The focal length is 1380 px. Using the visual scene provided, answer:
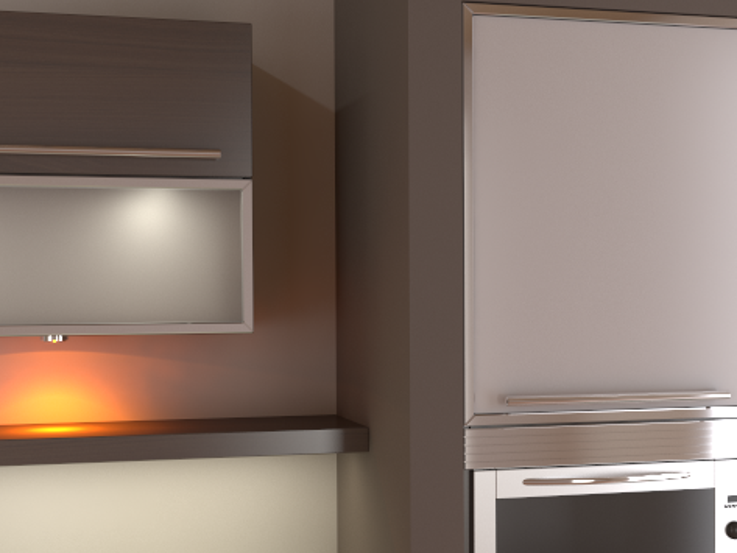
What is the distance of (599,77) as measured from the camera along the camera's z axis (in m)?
2.56

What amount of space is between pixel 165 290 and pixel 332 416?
0.53 m

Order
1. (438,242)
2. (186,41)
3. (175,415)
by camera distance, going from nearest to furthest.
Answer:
(438,242) < (186,41) < (175,415)

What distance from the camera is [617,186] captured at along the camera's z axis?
2568mm

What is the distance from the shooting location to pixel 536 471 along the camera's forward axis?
2.52m

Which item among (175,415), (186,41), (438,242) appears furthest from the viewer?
(175,415)

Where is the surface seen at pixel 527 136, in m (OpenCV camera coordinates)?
(0.29, -0.26, 2.53)

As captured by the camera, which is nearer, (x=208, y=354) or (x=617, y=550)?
(x=617, y=550)

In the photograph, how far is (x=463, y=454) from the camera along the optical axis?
97.6 inches

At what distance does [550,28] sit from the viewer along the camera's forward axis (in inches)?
99.9

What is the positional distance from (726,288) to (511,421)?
0.50 metres

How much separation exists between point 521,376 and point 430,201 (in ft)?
1.18

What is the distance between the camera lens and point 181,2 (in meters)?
2.97

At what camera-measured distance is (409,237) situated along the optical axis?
96.9 inches

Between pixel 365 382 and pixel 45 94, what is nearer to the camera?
pixel 45 94

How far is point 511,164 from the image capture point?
2517mm

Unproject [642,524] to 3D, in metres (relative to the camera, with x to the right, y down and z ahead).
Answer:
(0.52, 0.47, 2.57)

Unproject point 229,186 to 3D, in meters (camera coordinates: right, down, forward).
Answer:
(-0.27, -0.17, 2.67)

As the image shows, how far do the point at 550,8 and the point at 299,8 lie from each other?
699 millimetres

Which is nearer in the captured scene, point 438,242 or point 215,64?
point 438,242

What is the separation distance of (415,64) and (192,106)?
46cm

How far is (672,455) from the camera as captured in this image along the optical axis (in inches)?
102

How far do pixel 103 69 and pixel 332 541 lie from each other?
113 centimetres
